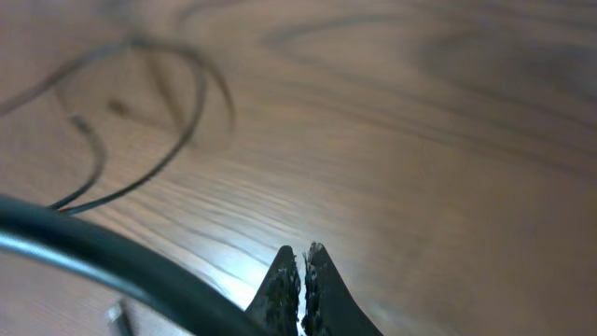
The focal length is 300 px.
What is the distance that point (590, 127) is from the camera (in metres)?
0.224

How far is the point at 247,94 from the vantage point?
28.7 centimetres

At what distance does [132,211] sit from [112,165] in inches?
2.14

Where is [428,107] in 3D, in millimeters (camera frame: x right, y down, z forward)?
(110, -49, 250)

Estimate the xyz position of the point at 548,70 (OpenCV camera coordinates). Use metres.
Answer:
(0.195, -0.074, 0.232)

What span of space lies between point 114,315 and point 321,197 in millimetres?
248

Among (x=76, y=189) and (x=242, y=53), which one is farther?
(x=76, y=189)

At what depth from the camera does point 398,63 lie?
0.257 meters

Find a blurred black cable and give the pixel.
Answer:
(111, 257)

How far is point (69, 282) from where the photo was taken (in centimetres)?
32.3

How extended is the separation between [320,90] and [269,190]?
0.335 ft

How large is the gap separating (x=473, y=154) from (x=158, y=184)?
0.949 feet

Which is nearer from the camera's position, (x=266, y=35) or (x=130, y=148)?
(x=266, y=35)

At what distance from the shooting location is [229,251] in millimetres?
283

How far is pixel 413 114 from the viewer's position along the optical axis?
253 millimetres

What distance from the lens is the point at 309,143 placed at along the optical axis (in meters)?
0.271

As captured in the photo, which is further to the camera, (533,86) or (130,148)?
(130,148)

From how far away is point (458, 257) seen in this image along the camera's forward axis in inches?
9.46
